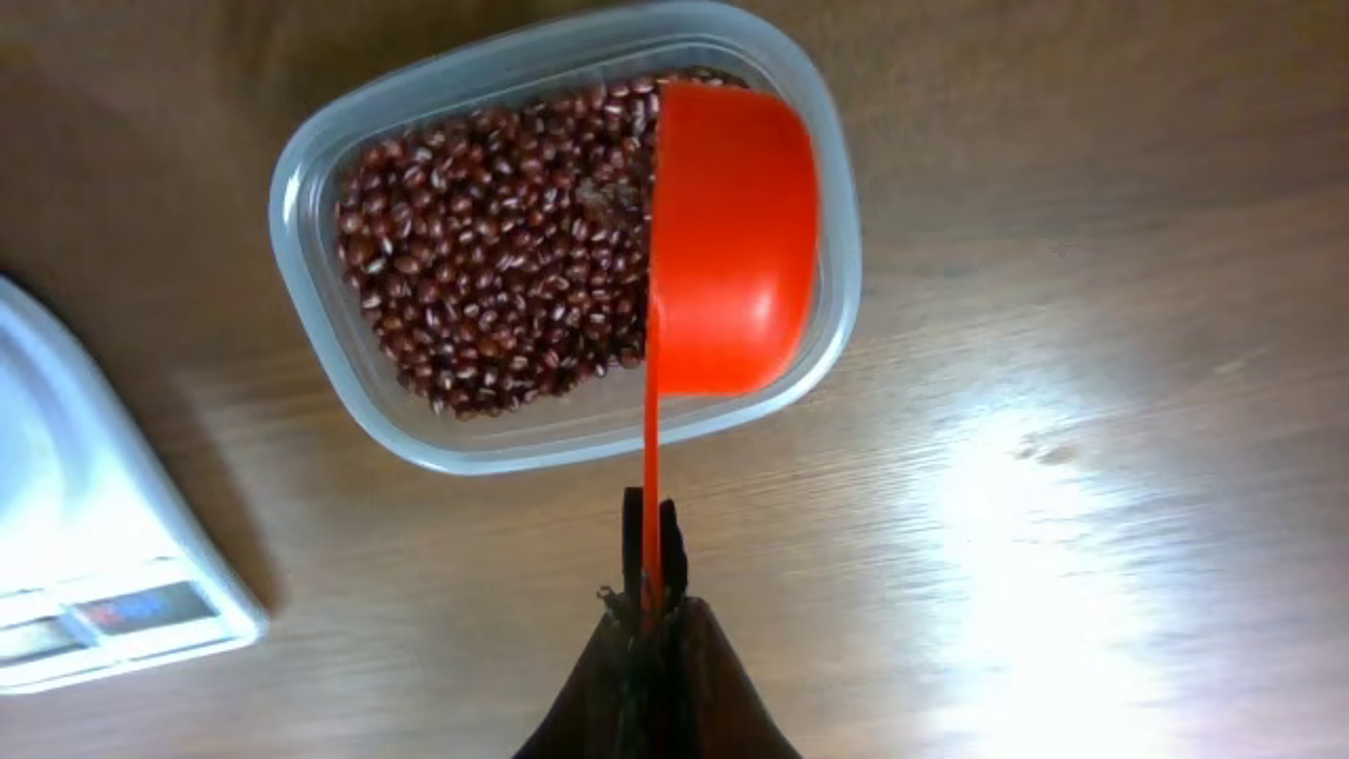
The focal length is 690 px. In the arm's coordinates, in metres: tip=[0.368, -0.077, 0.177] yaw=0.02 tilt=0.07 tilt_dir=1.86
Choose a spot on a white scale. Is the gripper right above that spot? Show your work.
White scale: pixel (123, 597)
Spot straight below the gripper: (680, 301)
Error right in the picture ≈ -0.257 m
Error up in the picture ≈ -0.141 m
Picture right, in the arm's axes = (cos(yaw), sin(yaw)) = (cos(0.02), sin(0.02)) = (1.000, 0.020)
Picture up, in the arm's axes = (-sin(yaw), cos(yaw)) = (-0.020, 1.000)
Move = error right * picture right + error up * picture up = -0.257 * (1.000, 0.020) + (-0.141) * (-0.020, 1.000) = (-0.254, -0.146) m
Goal = tip + move = (0.368, -0.077) + (-0.254, -0.146) = (0.114, -0.223) m
Length of the move = sqrt((-0.254)^2 + (-0.146)^2) = 0.293 m
Lined up (within 0.02 m)? 0.293 >= 0.02, so no
